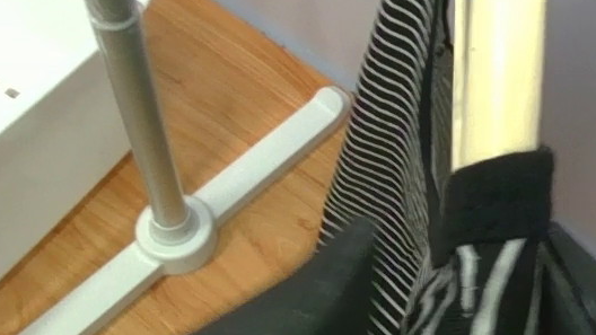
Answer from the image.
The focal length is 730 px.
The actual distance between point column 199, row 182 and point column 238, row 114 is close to 0.078 m.
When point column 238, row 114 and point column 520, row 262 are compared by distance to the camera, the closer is point column 520, row 262.
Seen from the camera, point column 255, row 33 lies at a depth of 0.740 m.
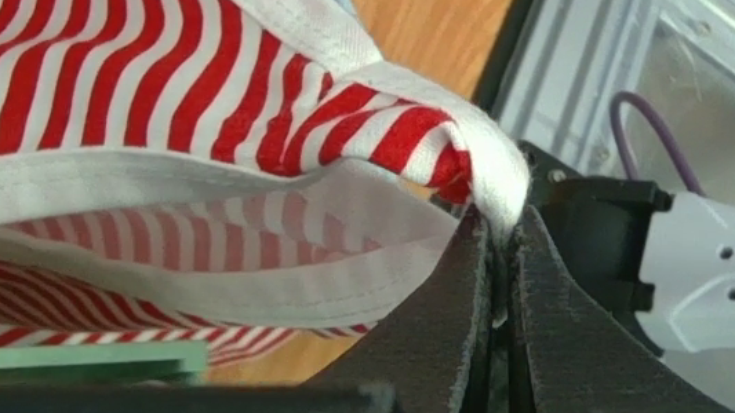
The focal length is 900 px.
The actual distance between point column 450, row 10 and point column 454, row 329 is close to 0.499 m.
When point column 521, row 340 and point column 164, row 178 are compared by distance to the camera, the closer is point column 521, row 340.
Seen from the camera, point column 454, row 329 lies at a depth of 0.095 m.
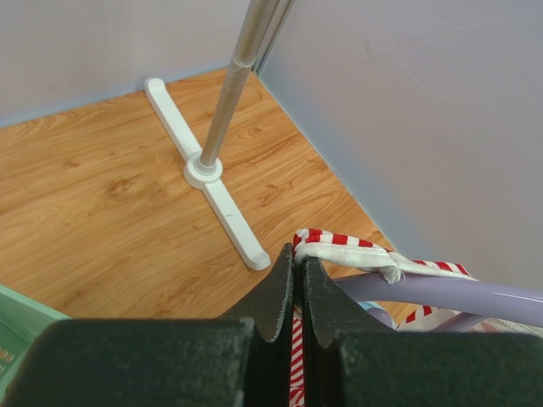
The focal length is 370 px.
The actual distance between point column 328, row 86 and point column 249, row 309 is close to 0.680 m.
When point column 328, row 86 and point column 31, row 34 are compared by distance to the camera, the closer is point column 31, row 34.
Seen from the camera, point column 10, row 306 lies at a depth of 0.242 m.
